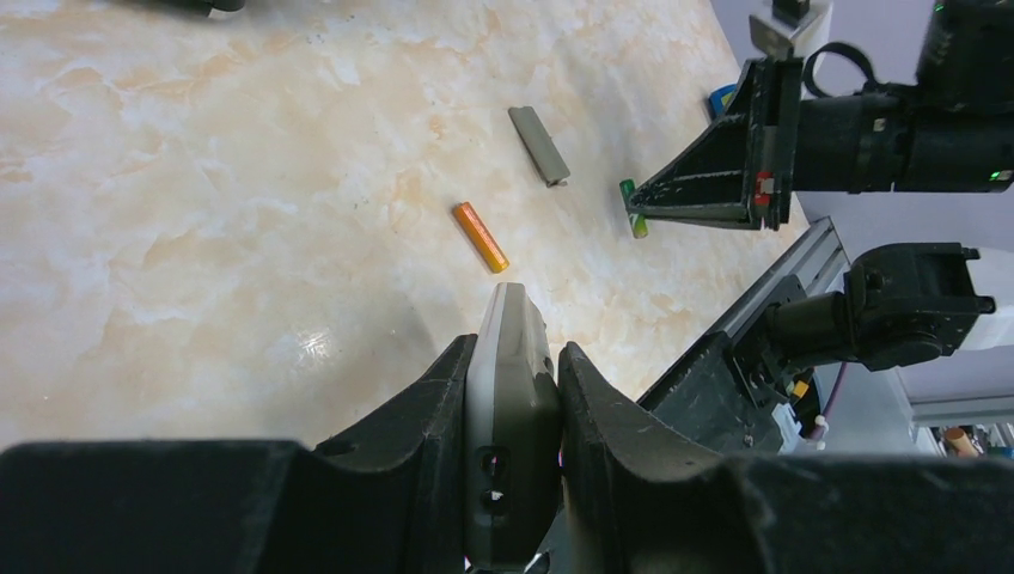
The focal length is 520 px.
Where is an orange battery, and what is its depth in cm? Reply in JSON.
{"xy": [466, 215], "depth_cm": 28.3}
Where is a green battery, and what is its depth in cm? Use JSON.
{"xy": [639, 224], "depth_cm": 36.6}
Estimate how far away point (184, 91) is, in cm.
21.2
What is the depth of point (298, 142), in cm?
23.9
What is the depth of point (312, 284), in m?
0.226
